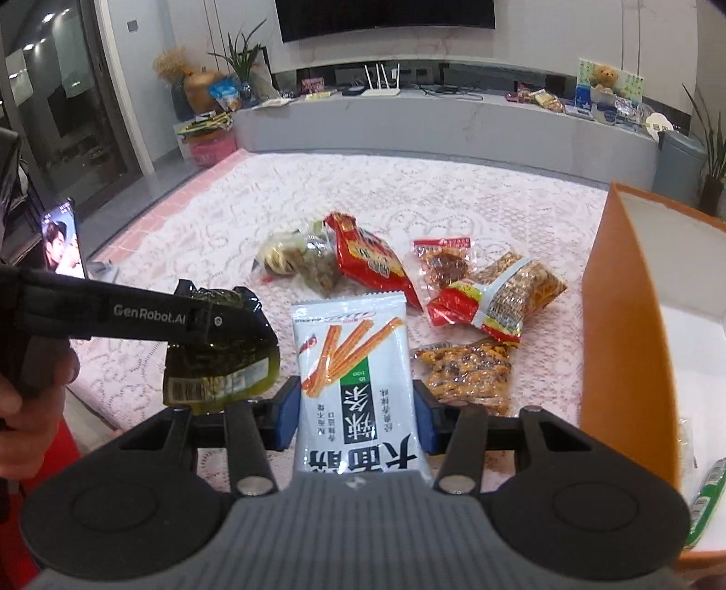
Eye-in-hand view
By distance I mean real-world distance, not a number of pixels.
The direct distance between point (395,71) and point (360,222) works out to 162 centimeters.
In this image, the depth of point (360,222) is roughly 44 centimeters.
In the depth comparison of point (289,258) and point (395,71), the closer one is point (289,258).
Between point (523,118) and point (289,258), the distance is 152 centimeters.
